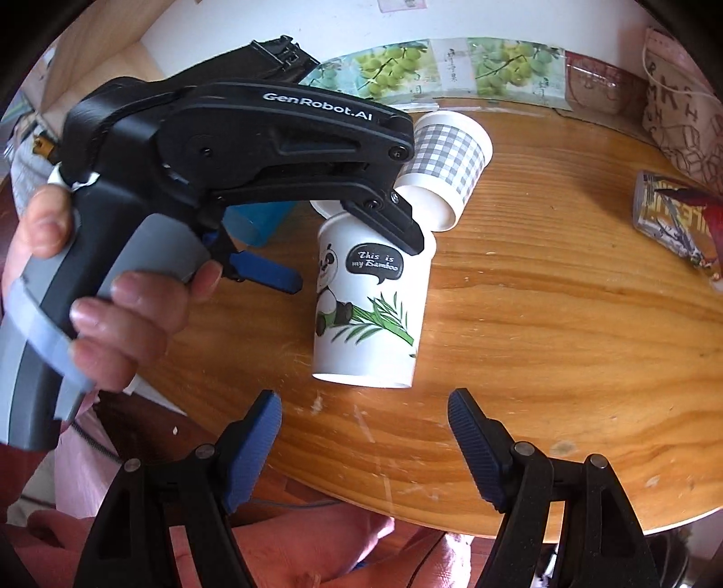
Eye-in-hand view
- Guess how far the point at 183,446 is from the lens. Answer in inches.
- 44 inches
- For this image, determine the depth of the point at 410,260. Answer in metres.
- 0.13 metres
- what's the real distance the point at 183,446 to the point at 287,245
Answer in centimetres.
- 144 centimetres
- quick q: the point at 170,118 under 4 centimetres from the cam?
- No
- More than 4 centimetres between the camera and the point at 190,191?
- Yes
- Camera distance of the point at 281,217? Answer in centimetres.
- 26 centimetres
